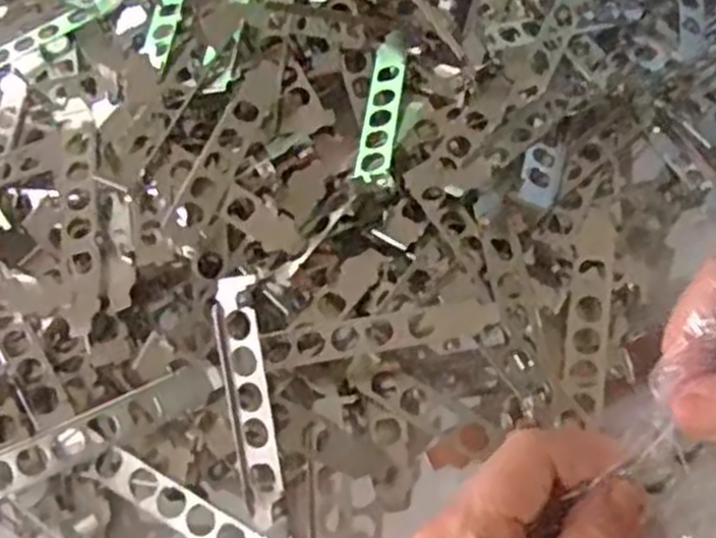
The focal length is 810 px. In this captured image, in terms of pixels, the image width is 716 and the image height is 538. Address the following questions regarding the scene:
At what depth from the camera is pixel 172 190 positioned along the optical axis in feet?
1.294

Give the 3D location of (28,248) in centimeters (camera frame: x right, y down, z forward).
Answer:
(-16.1, -1.0, 41.0)

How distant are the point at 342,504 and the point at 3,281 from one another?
0.192 meters

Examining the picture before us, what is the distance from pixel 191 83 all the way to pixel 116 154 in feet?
0.170

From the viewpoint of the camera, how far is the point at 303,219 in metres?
0.386

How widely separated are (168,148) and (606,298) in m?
0.223

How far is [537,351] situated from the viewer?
0.366m

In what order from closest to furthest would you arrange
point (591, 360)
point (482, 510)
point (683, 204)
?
point (482, 510)
point (591, 360)
point (683, 204)

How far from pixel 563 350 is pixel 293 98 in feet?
0.627

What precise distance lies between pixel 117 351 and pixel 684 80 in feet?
1.079

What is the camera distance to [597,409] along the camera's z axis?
0.352m

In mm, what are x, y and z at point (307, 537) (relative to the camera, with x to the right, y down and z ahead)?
(-21, 114, 350)

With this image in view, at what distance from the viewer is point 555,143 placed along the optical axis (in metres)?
0.411

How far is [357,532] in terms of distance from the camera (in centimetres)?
35.6

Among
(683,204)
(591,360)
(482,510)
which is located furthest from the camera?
(683,204)

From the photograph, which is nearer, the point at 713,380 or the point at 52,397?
the point at 713,380

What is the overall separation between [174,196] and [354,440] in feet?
0.470

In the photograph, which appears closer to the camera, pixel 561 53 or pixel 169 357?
pixel 169 357

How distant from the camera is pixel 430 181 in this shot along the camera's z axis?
39.7 centimetres

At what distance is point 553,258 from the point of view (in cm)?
38.1

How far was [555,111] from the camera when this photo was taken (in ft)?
1.386

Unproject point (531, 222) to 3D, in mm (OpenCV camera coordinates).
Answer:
(85, -23, 394)
